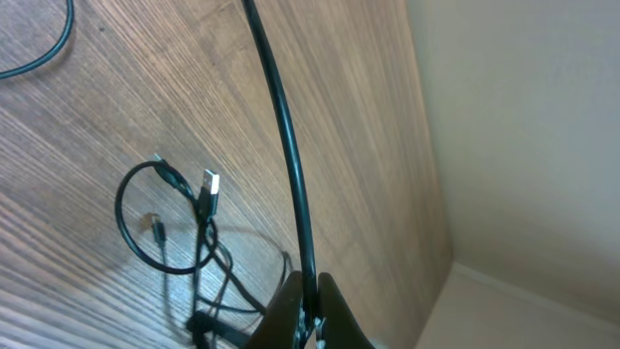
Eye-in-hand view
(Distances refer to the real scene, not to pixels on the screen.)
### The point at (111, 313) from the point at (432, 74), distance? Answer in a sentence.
The point at (111, 313) and the point at (432, 74) are 56.0 cm apart.

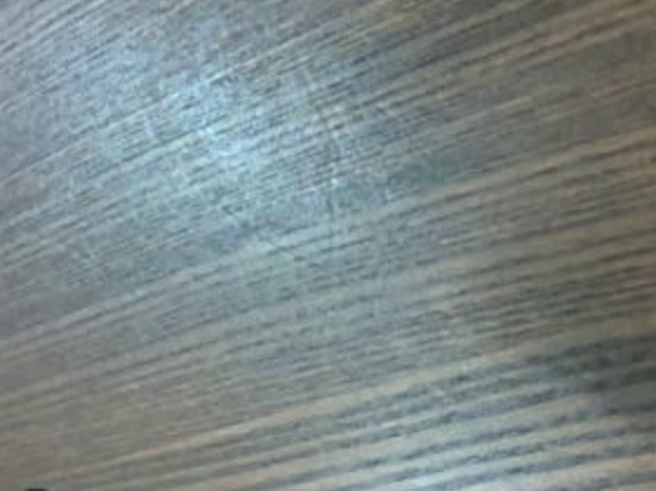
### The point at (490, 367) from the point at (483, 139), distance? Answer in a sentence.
The point at (490, 367) and the point at (483, 139) are 4.1 cm apart.

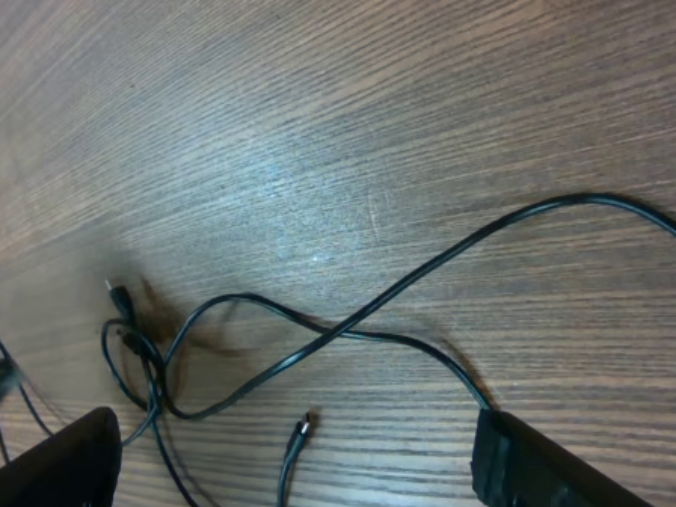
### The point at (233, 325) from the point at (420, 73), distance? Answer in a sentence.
The point at (233, 325) and the point at (420, 73) are 15.4 cm apart.

